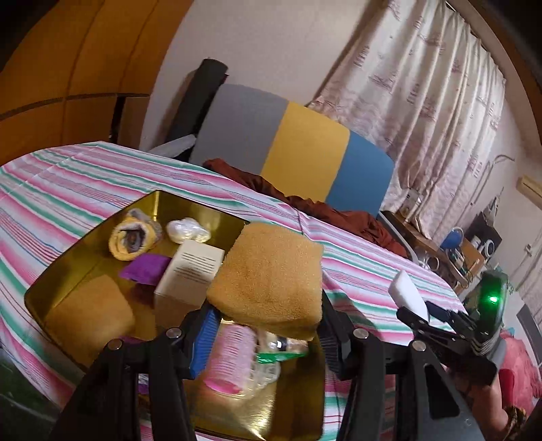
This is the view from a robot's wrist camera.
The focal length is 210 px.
spatial distance the point at (344, 296) to the point at (150, 170) (cm) ... 51.9
distance from the point at (327, 327) to the point at (240, 143) (cm) ... 103.2
nearest to cam (the point at (240, 143)|the point at (327, 327)) ... point at (327, 327)
larger camera distance the point at (344, 296) or the point at (285, 262) ... point at (344, 296)
distance from the point at (275, 221) to the point at (285, 262) (cm) ... 35.4
sensor-to-point at (169, 175) distance (cm) ... 46.4
the point at (275, 221) z-depth (cm) ... 46.4
depth of the point at (150, 170) (cm) ... 45.1
